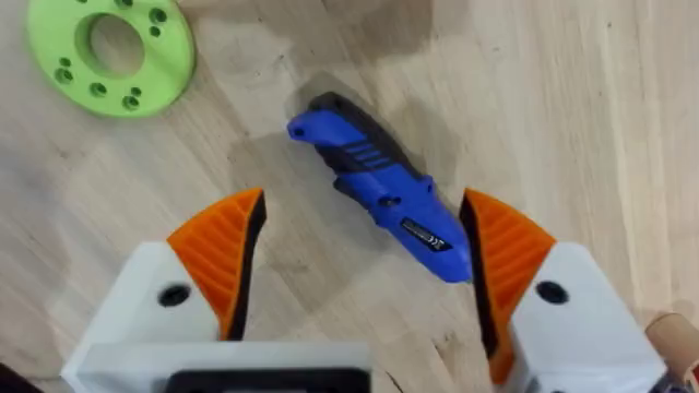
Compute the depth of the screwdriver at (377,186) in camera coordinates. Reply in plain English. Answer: The z-distance from the camera to the screwdriver at (377,186) is 0.298 m.
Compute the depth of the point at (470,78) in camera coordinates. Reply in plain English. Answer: The z-distance from the camera to the point at (470,78) is 0.328 m.
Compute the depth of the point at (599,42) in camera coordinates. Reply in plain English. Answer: The z-distance from the camera to the point at (599,42) is 0.339 m.
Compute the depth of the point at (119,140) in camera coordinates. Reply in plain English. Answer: The z-distance from the camera to the point at (119,140) is 0.294 m.
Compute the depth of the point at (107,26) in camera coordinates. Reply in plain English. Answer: The z-distance from the camera to the point at (107,26) is 0.254 m.
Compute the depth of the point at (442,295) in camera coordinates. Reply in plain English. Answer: The z-distance from the camera to the point at (442,295) is 0.441 m.
